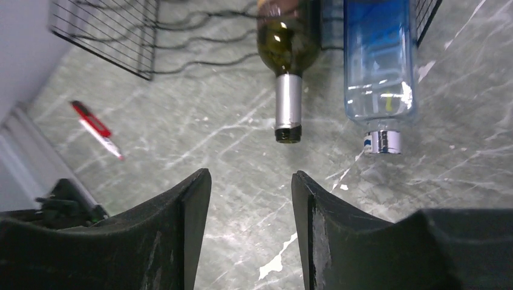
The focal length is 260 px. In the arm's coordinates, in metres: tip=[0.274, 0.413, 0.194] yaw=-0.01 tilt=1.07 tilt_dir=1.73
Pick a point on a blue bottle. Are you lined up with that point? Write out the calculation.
Blue bottle: at (380, 28)
Going straight down, the gripper lands at: (300, 184)
Offset right in the image ~ 0.092 m
Offset up in the image ~ 0.145 m
Image right, in the arm's axes = (cos(yaw), sin(yaw)) = (cos(-0.01), sin(-0.01)) = (1.000, -0.010)
Image up, in the arm's axes = (-sin(yaw), cos(yaw)) = (0.010, 1.000)
Move = offset right * image right + offset up * image up = 0.092 * (1.000, -0.010) + 0.145 * (0.010, 1.000) = (0.093, 0.144) m
Target = tip + move = (0.274, 0.413) + (0.093, 0.144) = (0.367, 0.557) m
Distance to move = sqrt(0.093**2 + 0.144**2) = 0.171 m
Lined up (within 0.02 m)? 0.171 >= 0.02, so no
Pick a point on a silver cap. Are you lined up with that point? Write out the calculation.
Silver cap: at (382, 141)
Going straight down, the gripper lands at: (300, 184)
Offset right in the image ~ 0.086 m
Offset up in the image ~ 0.037 m
Image right, in the arm's axes = (cos(yaw), sin(yaw)) = (cos(-0.01), sin(-0.01)) = (1.000, -0.010)
Image up, in the arm's axes = (-sin(yaw), cos(yaw)) = (0.010, 1.000)
Move = offset right * image right + offset up * image up = 0.086 * (1.000, -0.010) + 0.037 * (0.010, 1.000) = (0.086, 0.036) m
Target = tip + move = (0.274, 0.413) + (0.086, 0.036) = (0.360, 0.449) m
Distance to move = sqrt(0.086**2 + 0.036**2) = 0.093 m
Lined up (within 0.02 m)? 0.093 >= 0.02, so no
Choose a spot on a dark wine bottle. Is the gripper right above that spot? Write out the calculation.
Dark wine bottle: at (289, 22)
Going straight down, the gripper lands at: (300, 184)
Offset right in the image ~ 0.005 m (as if seen from straight overhead; perspective puts the point's pixel left of the landing spot)
Offset up in the image ~ 0.162 m
Image right, in the arm's axes = (cos(yaw), sin(yaw)) = (cos(-0.01), sin(-0.01)) = (1.000, -0.010)
Image up, in the arm's axes = (-sin(yaw), cos(yaw)) = (0.010, 1.000)
Move = offset right * image right + offset up * image up = 0.005 * (1.000, -0.010) + 0.162 * (0.010, 1.000) = (0.007, 0.162) m
Target = tip + move = (0.274, 0.413) + (0.007, 0.162) = (0.281, 0.575) m
Distance to move = sqrt(0.007**2 + 0.162**2) = 0.162 m
Lined up (within 0.02 m)? 0.162 >= 0.02, so no
